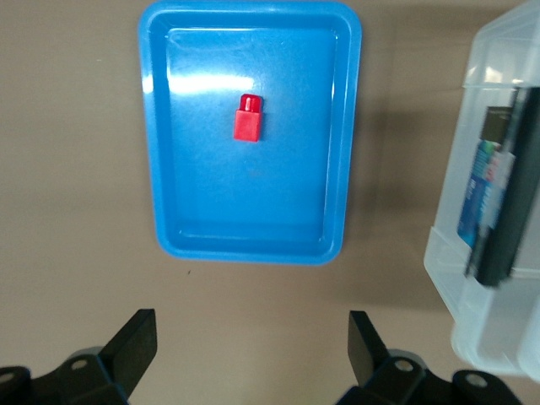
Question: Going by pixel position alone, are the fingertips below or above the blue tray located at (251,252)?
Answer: In the image, the fingertips are below the blue tray located at (251,252).

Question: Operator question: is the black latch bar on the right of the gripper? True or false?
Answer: true

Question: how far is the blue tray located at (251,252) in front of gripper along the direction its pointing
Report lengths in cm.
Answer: The remaining forward travel before the fingers are even with the blue tray is 30.7 cm.

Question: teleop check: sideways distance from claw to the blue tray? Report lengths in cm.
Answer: The arm's lateral step to align the jaws with the blue tray is 2.1 cm to the left.

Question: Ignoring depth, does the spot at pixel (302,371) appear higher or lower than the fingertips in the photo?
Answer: In the photo, the spot at pixel (302,371) appears lower than the fingertips.

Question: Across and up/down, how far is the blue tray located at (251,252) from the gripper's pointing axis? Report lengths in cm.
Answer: In the gripper's own frame, pointing the fingers straight at the blue tray located at (251,252) calls for a shift of 2.1 cm to the left and 3.2 cm down.

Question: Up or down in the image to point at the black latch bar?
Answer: To point straight at the black latch bar, the robot's hand shifts in its camera picture up.

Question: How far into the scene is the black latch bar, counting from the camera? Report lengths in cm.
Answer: In camera coordinates, the black latch bar has a depth of 28.7 cm.

